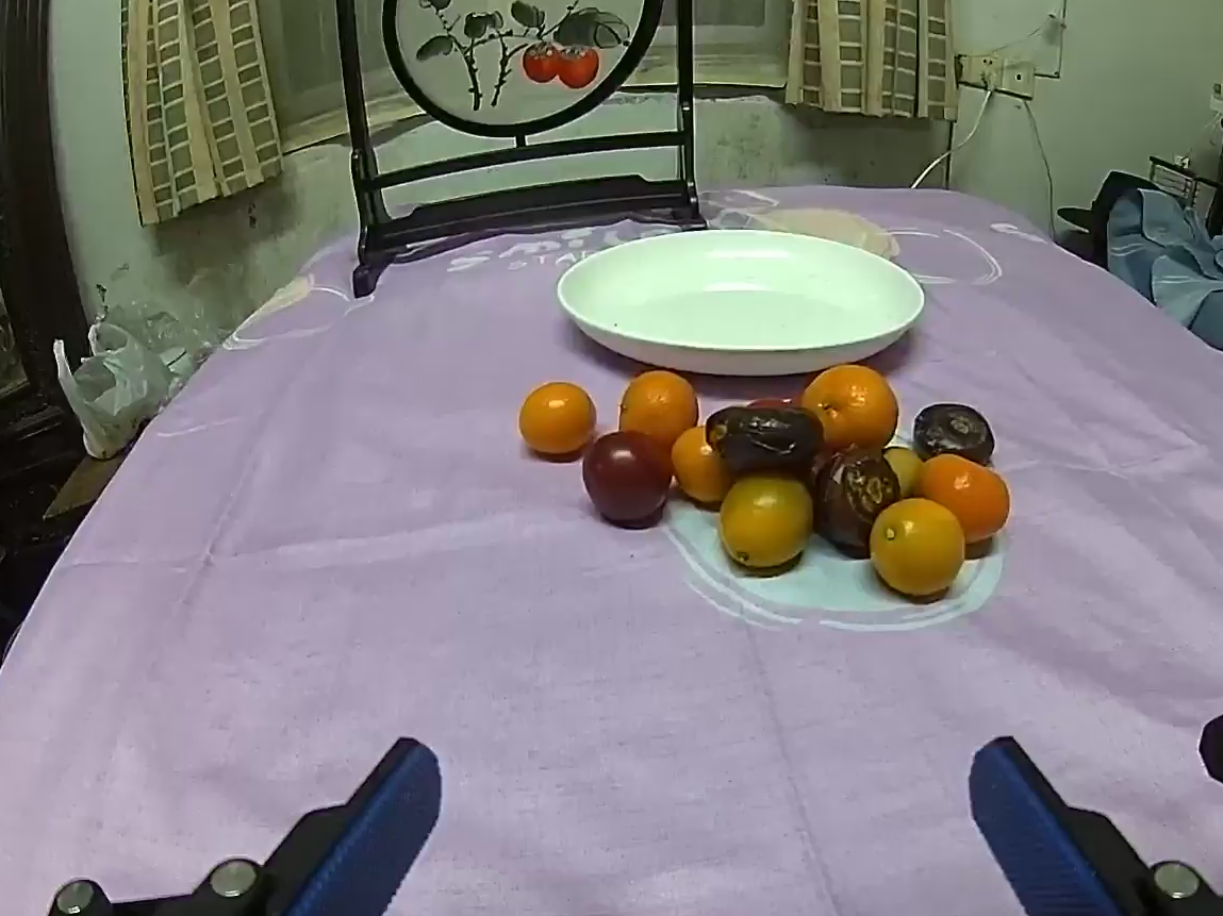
**If you crop this photo a little at a time from the bottom edge, which of the black-framed round painting screen or the dark red plum gets cut off first?**
The dark red plum

**By the rule that equal-sized things look smaller with distance, which of two equal-sized objects at these positions would seem largest, the black-framed round painting screen or the dark red plum?**
The dark red plum

**Reading the picture downward from its upper edge, which comes last, the dark red plum or the black-framed round painting screen?**
The dark red plum

